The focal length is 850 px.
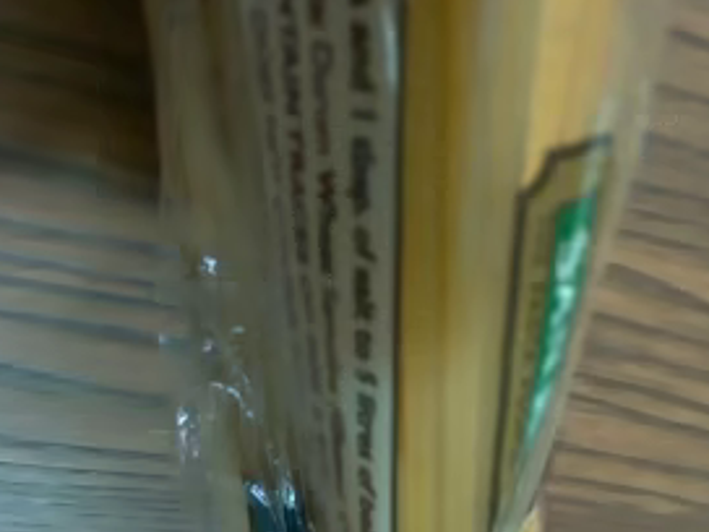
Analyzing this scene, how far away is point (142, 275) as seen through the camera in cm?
12.8

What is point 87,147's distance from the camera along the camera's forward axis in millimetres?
119

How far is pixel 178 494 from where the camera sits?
142mm

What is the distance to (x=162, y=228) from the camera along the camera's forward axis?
0.126 m

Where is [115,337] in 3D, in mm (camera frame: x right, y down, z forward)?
(-35, 11, 129)

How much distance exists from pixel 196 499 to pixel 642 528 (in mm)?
104

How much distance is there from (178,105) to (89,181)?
0.055 ft

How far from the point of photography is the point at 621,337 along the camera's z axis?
0.536ft

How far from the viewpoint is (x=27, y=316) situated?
124mm

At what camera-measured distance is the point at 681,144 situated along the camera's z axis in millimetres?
153

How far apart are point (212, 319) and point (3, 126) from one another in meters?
0.038

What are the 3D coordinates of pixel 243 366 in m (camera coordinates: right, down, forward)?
(-0.016, 0.015, 0.130)

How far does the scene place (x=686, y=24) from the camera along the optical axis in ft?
0.474

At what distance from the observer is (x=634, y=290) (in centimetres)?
16.1

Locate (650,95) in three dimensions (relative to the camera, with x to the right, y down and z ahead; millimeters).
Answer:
(52, -30, 147)
